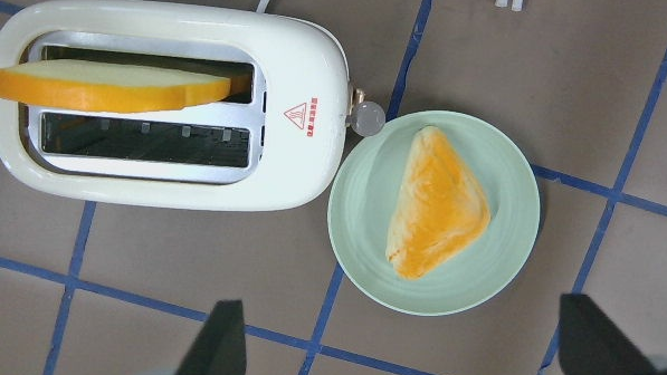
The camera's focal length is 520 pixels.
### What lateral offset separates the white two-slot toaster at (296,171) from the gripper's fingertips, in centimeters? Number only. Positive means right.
-5.3

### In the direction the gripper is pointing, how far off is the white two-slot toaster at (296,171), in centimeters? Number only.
17.6

